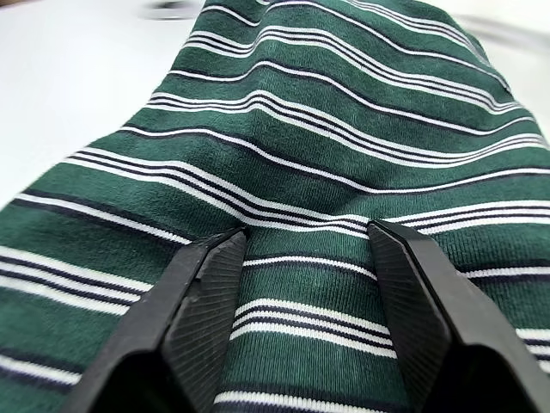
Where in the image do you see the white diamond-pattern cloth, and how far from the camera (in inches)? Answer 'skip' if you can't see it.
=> skip
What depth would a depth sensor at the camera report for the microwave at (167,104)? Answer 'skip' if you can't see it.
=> skip
